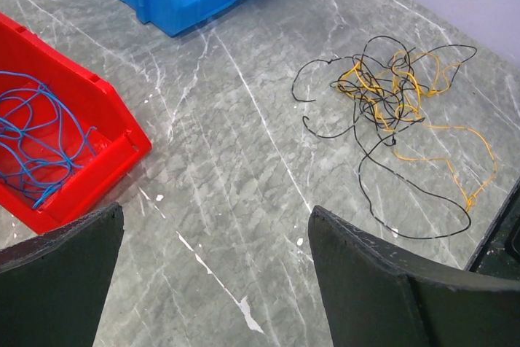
[request] The blue bin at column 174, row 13 within 7 inches of the fingers' ends? Yes or no?
[reply] No.
